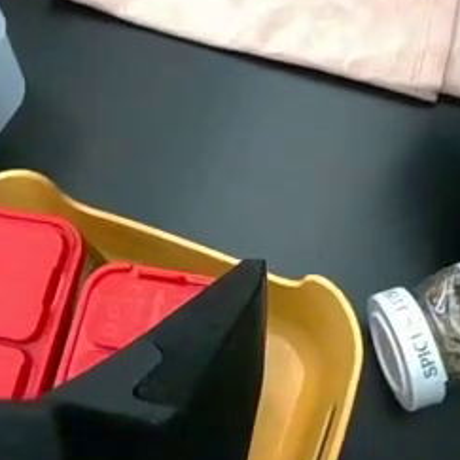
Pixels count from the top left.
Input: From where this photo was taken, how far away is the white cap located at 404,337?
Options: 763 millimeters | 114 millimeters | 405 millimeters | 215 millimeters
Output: 215 millimeters
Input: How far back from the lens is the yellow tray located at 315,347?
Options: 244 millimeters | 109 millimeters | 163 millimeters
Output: 244 millimeters
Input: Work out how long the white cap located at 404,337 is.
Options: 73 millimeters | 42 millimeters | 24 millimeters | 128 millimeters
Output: 42 millimeters
